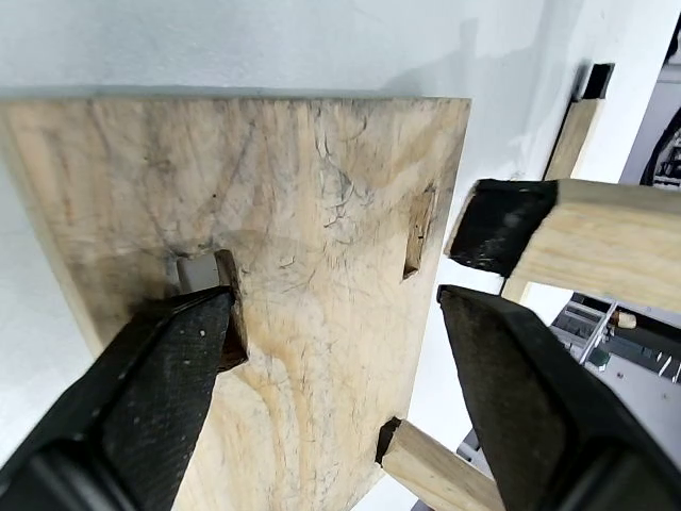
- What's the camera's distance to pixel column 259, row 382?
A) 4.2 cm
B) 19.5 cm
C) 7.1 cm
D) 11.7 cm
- D)
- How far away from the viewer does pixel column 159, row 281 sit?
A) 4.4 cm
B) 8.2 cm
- B)
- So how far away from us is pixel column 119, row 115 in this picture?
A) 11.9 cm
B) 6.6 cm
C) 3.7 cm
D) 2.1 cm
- B)
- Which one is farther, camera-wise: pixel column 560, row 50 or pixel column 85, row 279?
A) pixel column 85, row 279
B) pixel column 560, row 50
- B)
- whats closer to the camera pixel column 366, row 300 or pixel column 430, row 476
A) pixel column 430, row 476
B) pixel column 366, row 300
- B)
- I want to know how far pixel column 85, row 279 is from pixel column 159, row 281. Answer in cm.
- 1.5 cm
